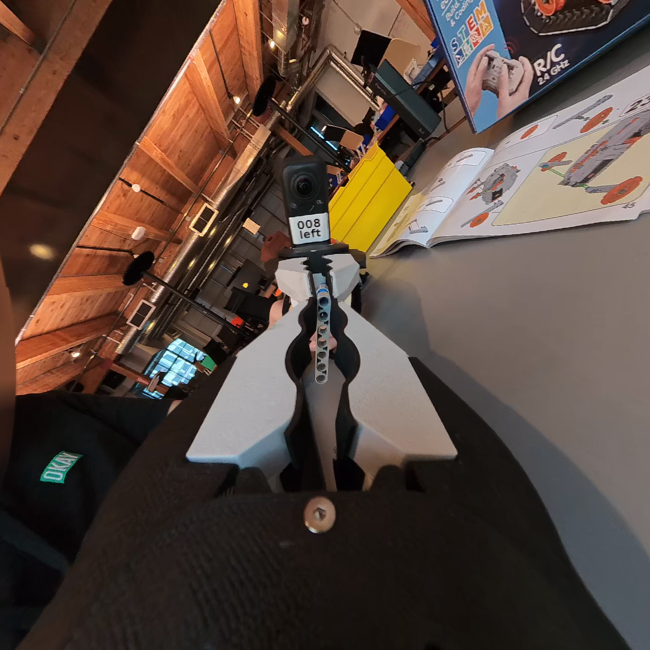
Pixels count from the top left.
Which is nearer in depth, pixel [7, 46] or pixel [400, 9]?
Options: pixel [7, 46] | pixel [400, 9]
pixel [7, 46]

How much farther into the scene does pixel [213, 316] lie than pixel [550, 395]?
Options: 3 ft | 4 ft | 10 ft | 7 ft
10 ft

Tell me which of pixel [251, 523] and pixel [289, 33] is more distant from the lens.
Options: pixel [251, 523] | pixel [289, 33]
pixel [289, 33]

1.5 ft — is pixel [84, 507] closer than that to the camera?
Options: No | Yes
Yes

